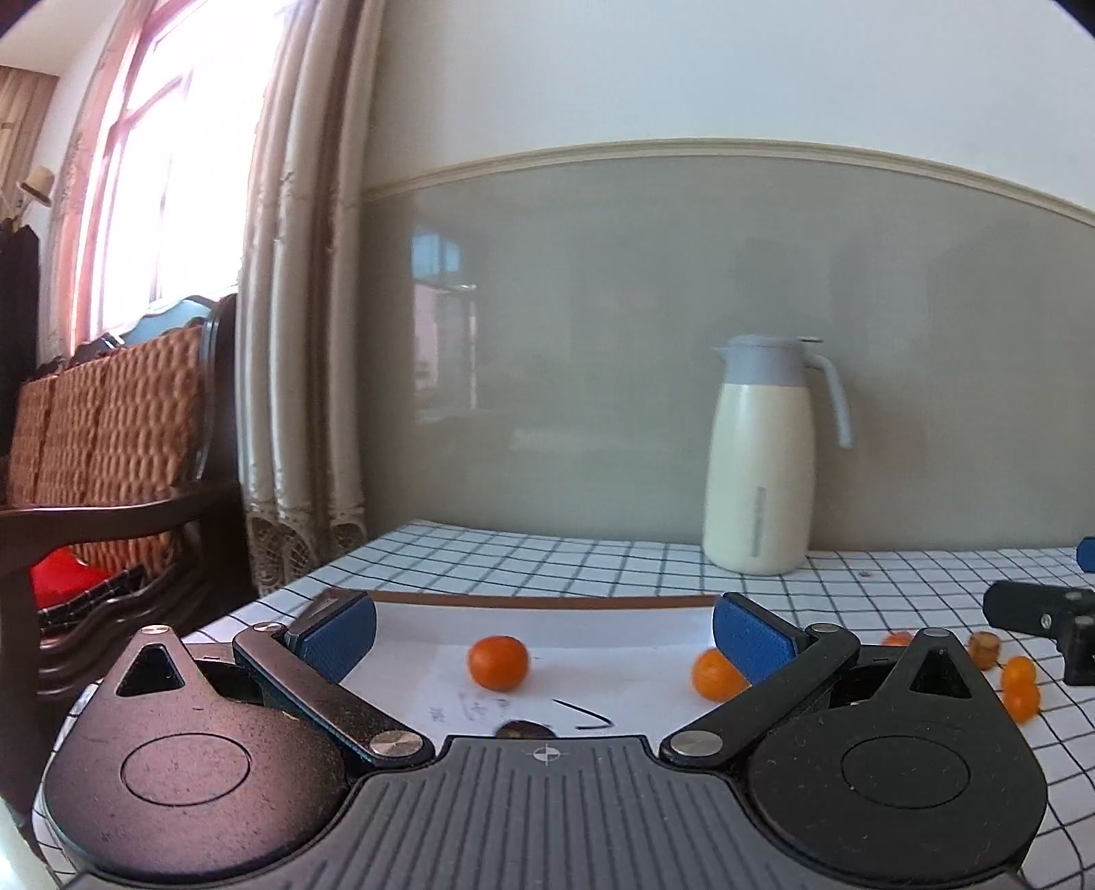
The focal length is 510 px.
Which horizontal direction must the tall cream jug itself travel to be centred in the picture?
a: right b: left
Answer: b
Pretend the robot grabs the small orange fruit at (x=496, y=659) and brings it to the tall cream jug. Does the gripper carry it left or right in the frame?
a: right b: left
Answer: a
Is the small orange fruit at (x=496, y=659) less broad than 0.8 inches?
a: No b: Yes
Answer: a
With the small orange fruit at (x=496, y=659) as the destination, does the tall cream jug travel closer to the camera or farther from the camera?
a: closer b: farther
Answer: a
